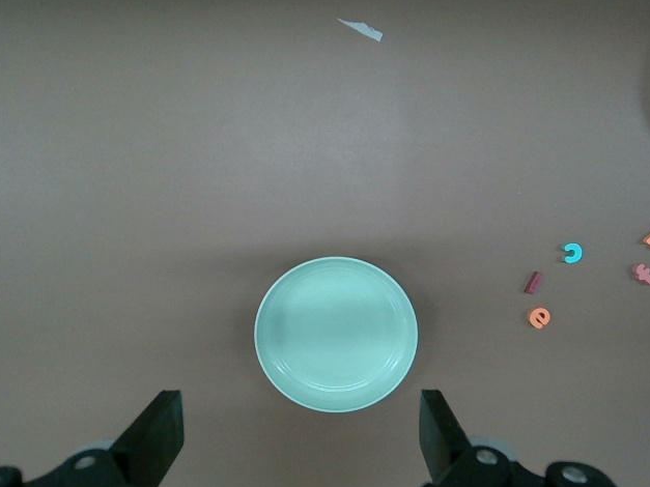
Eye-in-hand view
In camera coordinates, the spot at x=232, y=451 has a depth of 53.1 cm.
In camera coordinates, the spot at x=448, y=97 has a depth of 47.0 cm.
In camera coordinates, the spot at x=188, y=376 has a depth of 51.7 cm.
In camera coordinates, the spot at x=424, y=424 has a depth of 13.9 cm.
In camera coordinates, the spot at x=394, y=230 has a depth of 49.1 cm.
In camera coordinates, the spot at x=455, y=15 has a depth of 45.8 cm.
